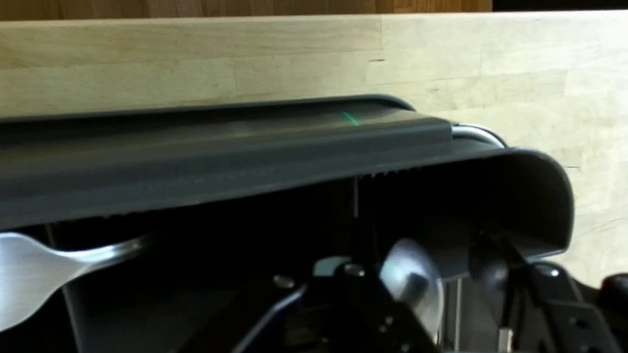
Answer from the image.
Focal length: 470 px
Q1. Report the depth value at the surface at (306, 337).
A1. 11.6 cm.

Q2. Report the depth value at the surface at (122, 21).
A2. 25.8 cm.

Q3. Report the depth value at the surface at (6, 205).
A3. 14.0 cm.

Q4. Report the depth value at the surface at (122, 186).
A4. 15.5 cm.

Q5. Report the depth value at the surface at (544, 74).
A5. 37.8 cm.

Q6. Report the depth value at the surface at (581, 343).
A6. 8.7 cm.

